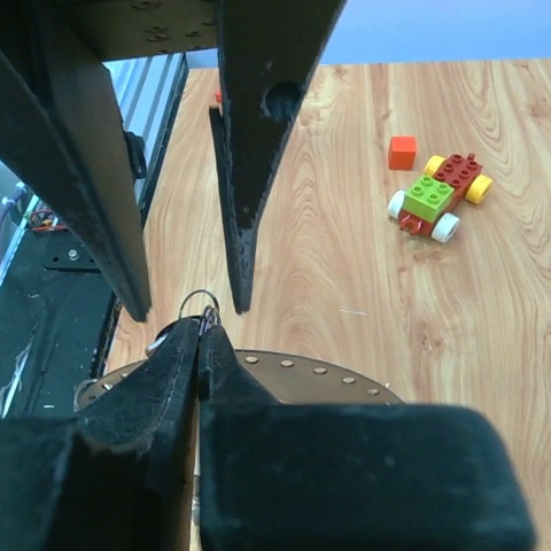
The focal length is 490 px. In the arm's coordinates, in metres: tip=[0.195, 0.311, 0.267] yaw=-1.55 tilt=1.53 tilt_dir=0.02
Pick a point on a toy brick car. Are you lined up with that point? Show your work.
Toy brick car: pixel (454, 180)
Spot straight below the gripper: (240, 514)
Gap right in the image ≈ 0.214 m
Gap up in the image ≈ 0.280 m
Image right, in the arm's axes = (cos(yaw), sin(yaw)) = (cos(-1.55), sin(-1.55)) = (0.021, -1.000)
Image up, in the arm's axes = (-sin(yaw), cos(yaw)) = (1.000, 0.021)
Move = gap right * image right + gap up * image up = 0.214 * (0.021, -1.000) + 0.280 * (1.000, 0.021) = (0.284, -0.208) m
Goal = tip + move = (0.195, 0.311) + (0.284, -0.208) = (0.479, 0.103) m
Distance to move = sqrt(0.284^2 + (-0.208)^2) = 0.352 m
Lined up (within 0.02 m)? 0.352 >= 0.02, so no
